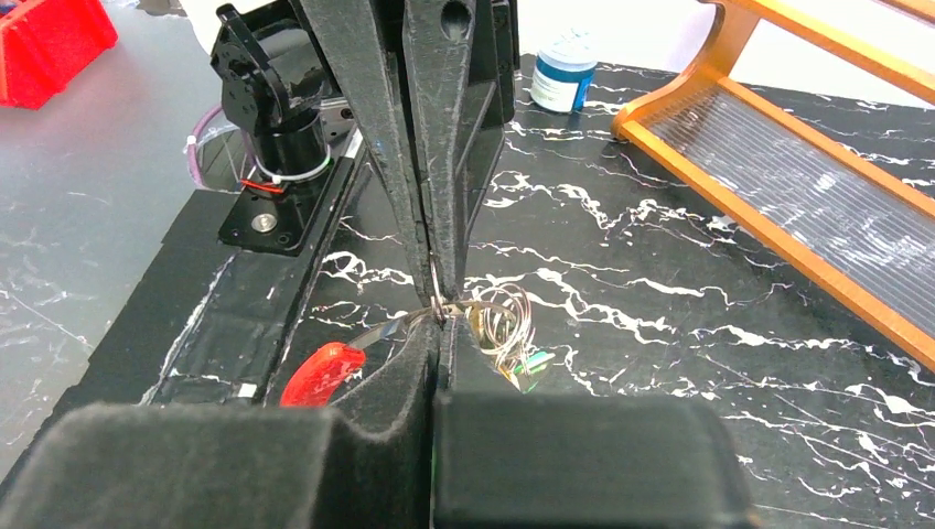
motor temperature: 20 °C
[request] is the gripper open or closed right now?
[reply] it looks closed, with the tips together.
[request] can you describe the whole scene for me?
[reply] a black gripper is reaching over a dark marble-patterned surface, with a shiny tangle of metallic loops and a red piece at its tips. there's a white container with a blue label at the back and an orange-framed piece with a ridged clear panel on the right. on the left there's a black mount with some wires, plus a red bin in the corner on a grey surface.
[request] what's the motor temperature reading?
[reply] the motor temperature is 20 °C.
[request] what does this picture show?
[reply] it's a close view past a black gripper at a shiny metallic item with a red piece, over a black surface with white veins.
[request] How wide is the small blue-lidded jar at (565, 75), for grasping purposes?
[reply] around 65 mm
